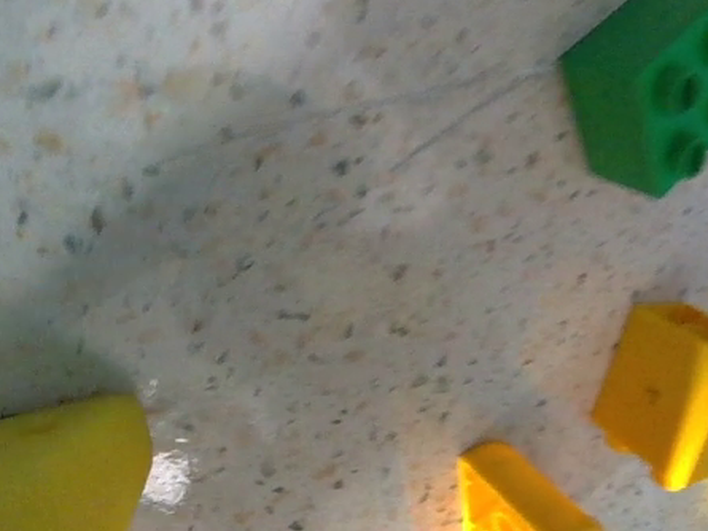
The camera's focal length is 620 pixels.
[request] Break down the path from the hand to the green lego at (657, 85) into its three gripper-frame parts. In mm, please. No need to be exact. Count right and up and forward as positive.
[reply] (38, 40, 45)
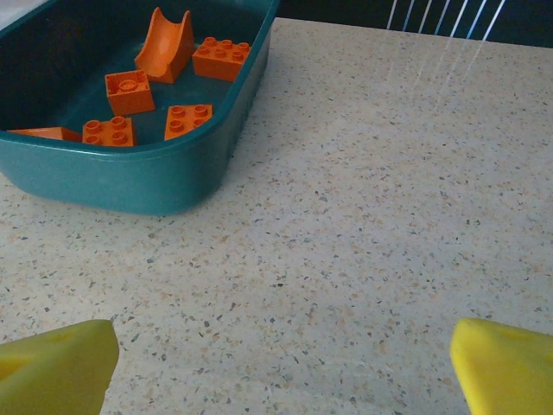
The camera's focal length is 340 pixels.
[request] Break down the path from the hand to the teal tray at (130, 181) into its three gripper-frame parts. In mm, please. No need to be exact. Count right and up and forward as positive.
[reply] (-76, 11, 89)
